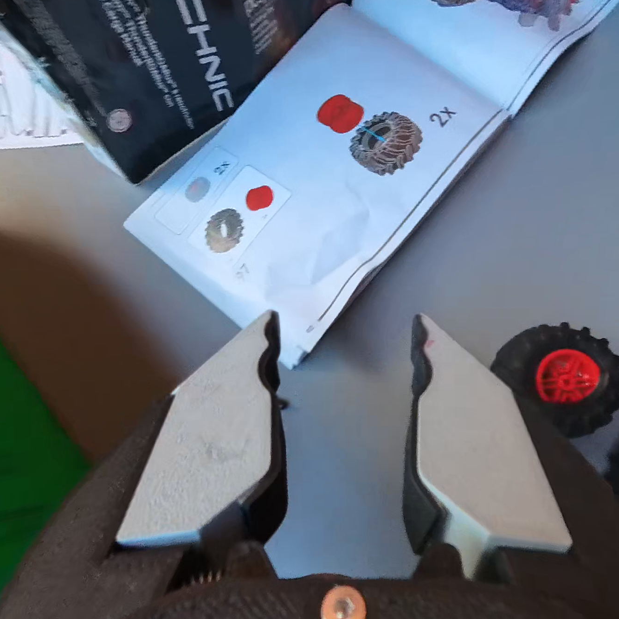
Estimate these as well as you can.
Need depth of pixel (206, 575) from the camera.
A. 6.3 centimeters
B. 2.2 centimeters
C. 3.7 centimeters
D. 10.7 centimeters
A.
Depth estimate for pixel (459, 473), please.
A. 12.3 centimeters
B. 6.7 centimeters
B.
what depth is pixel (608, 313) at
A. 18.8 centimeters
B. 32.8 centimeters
A.
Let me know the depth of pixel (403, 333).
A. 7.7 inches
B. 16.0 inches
A.
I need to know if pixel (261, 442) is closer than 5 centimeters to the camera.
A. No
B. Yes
A.
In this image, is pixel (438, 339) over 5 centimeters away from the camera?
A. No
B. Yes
B.
